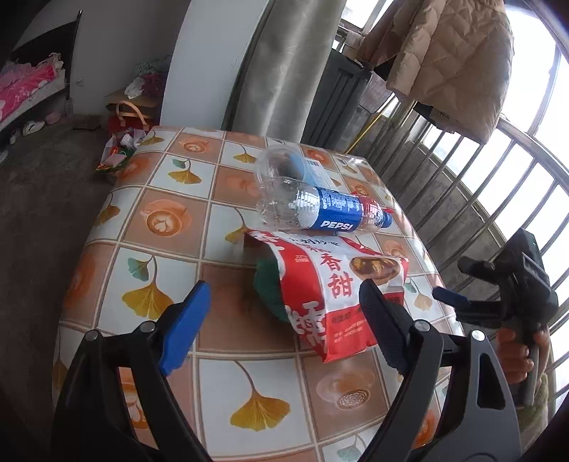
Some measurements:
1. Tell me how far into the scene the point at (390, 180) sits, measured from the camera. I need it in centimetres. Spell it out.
One hundred forty-two centimetres.
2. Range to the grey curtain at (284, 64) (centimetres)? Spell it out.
Sixty-three centimetres.
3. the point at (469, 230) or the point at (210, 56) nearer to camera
The point at (210, 56).
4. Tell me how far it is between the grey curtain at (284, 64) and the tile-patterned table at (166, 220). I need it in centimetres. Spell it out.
Seventy-two centimetres.
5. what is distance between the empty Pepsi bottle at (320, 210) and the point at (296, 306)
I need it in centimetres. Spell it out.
Fifteen centimetres.
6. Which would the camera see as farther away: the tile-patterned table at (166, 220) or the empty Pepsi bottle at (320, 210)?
The empty Pepsi bottle.
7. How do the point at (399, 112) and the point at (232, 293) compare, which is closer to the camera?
The point at (232, 293).
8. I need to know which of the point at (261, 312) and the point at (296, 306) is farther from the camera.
The point at (261, 312).
